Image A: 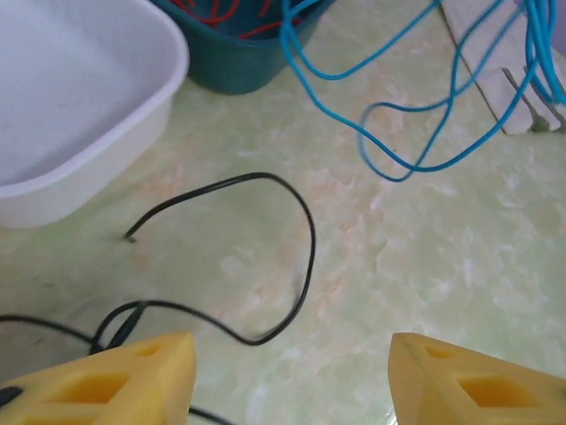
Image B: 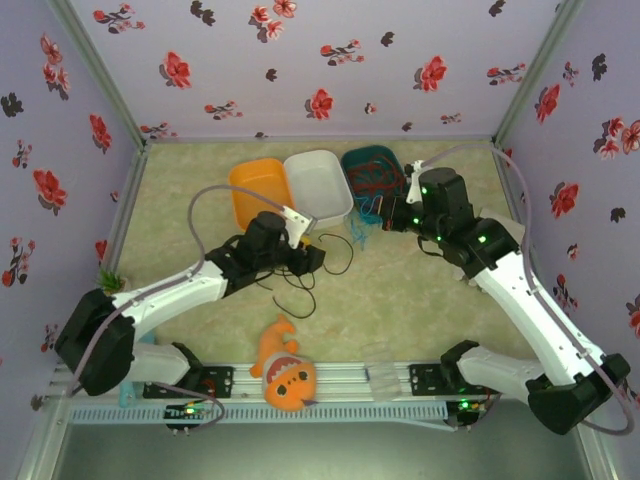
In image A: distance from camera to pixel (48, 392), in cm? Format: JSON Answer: {"result_cm": 6.5}
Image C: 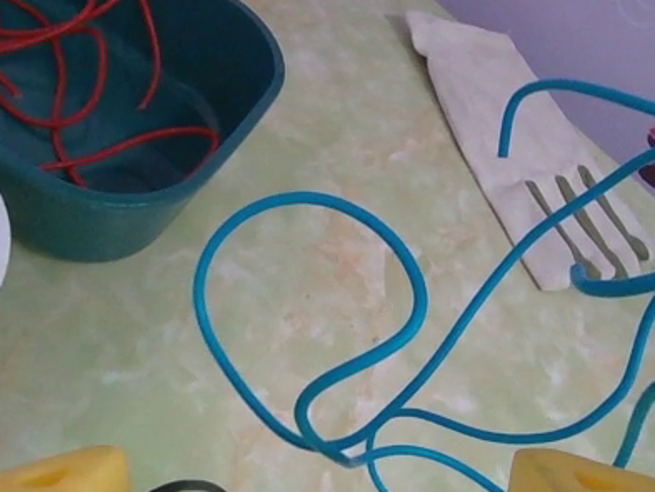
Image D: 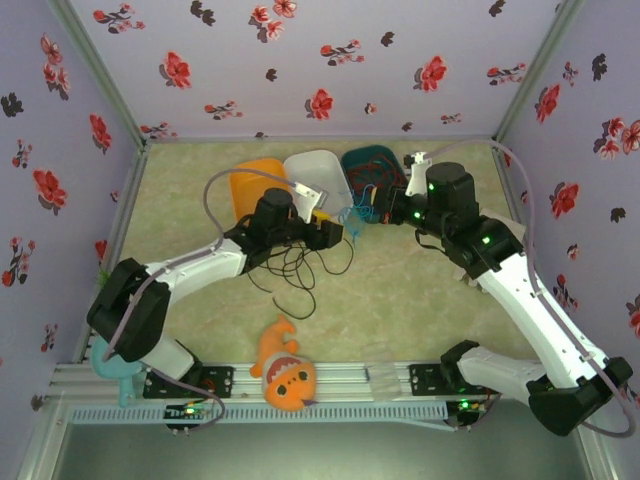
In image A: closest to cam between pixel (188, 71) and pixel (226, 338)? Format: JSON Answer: {"result": "pixel (226, 338)"}
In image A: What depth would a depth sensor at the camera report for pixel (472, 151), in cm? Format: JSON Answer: {"result_cm": 36.0}
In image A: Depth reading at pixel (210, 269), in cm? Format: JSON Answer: {"result_cm": 24.6}
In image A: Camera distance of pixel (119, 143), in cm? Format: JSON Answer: {"result_cm": 20.6}
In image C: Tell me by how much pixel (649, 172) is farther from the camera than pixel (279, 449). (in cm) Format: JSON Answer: {"result_cm": 33.7}
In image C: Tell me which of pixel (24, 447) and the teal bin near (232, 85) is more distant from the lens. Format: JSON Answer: {"result": "teal bin near (232, 85)"}
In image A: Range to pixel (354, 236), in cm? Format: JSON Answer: {"result_cm": 28.6}
